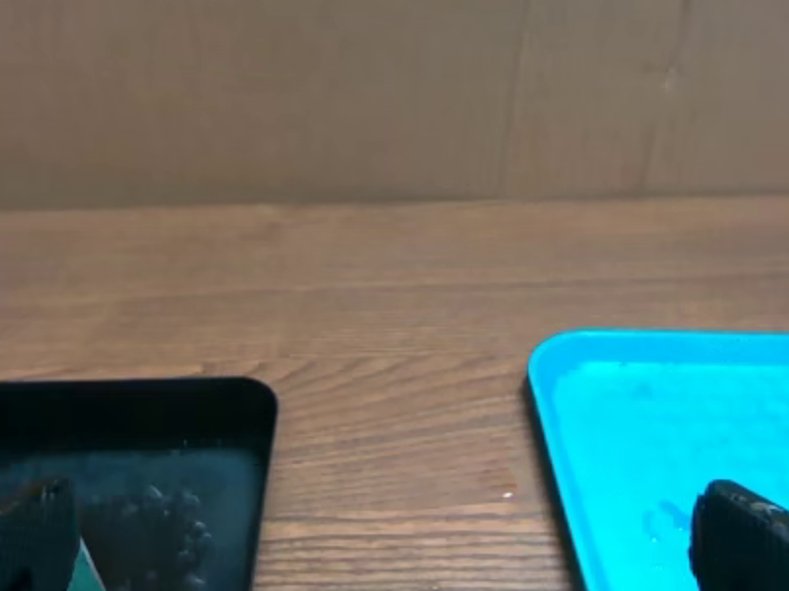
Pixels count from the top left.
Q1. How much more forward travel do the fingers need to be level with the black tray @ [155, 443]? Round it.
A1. 7 in

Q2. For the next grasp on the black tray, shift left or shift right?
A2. Left

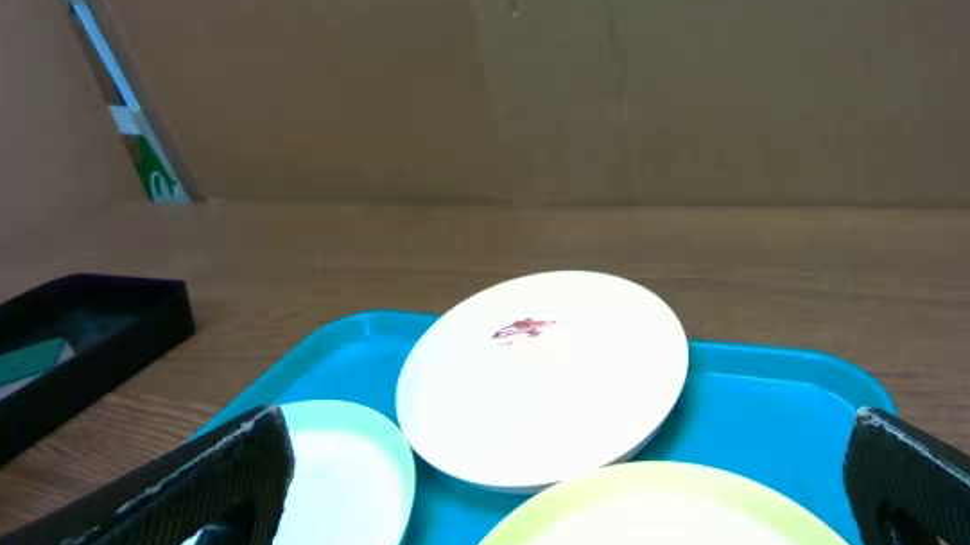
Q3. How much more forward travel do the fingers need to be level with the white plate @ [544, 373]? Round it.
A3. 10 in

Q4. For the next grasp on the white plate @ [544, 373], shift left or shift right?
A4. Left

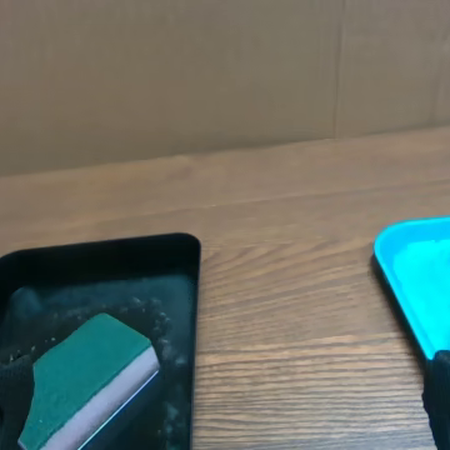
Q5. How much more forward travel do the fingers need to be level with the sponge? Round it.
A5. 4 in

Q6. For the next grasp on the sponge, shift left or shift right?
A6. Left

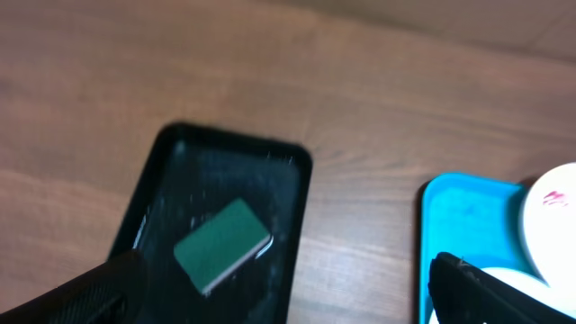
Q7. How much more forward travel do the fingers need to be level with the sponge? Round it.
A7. 6 in

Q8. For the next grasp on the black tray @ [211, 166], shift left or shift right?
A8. Left

